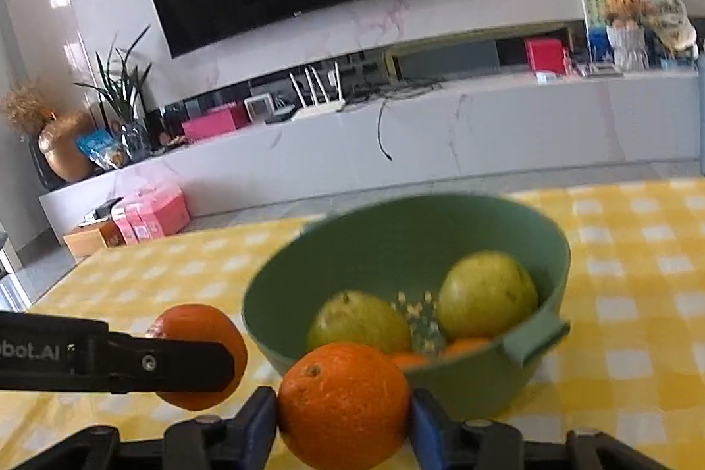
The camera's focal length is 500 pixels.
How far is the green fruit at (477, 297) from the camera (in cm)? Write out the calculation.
Physical size: about 6.3 cm
Edge pixels: (437, 318), (527, 273)
Size in the image = sqrt((527 - 437)^2 + (318 - 273)^2) = 101 px
Distance = focal length * physical size / size in the image = 500 * 6.3 / 101 = 31.2 cm
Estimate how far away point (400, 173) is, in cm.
172.8
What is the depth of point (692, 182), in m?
0.44
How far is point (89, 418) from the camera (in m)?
0.36
